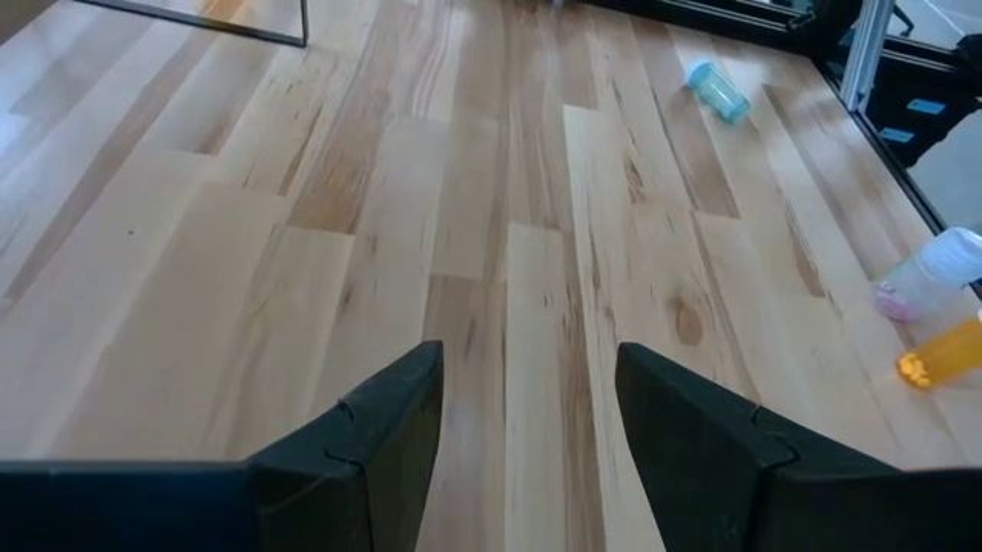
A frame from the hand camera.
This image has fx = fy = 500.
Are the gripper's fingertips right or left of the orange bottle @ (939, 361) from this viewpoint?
left
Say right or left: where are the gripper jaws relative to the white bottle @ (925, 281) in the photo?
left
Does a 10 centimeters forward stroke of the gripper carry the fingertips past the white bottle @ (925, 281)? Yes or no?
No.
